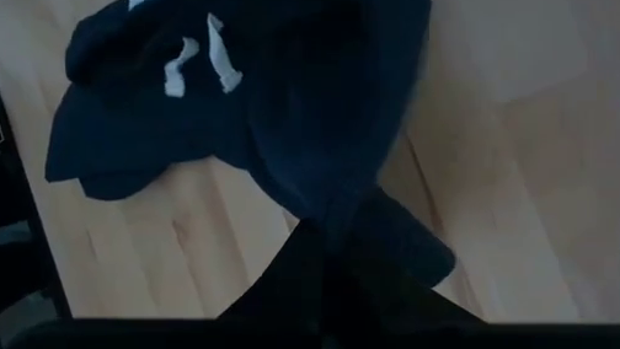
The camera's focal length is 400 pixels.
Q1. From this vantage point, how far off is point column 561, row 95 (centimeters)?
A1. 20.3

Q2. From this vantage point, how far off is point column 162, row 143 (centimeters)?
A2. 27.6

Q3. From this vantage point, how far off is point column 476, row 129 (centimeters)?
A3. 21.8

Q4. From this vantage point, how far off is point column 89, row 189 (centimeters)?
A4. 31.2

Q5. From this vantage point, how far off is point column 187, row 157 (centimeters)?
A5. 27.8

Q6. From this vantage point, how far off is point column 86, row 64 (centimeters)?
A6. 27.9

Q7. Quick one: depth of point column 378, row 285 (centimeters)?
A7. 6.9

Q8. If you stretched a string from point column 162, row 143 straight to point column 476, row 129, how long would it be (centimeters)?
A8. 20.2

